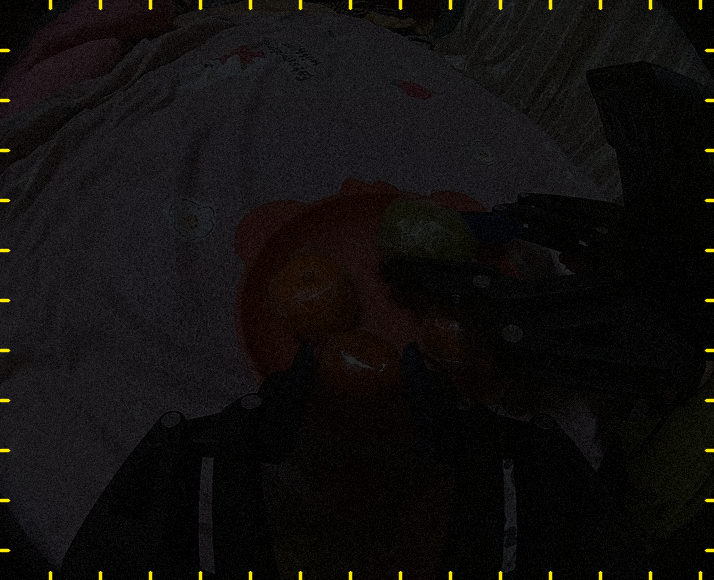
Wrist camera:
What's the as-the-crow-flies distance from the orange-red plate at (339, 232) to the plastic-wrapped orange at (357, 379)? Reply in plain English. They're about 8.8cm apart.
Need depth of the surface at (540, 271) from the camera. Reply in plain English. Depth: 18.1cm.
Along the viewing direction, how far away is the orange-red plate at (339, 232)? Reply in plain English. About 15.6cm.
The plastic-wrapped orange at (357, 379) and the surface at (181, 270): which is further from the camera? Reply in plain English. The surface at (181, 270) is the farther one.
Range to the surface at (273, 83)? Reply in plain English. The surface at (273, 83) sits about 23.3cm away.
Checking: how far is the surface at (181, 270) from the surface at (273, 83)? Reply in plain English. It comes to 24.0cm.
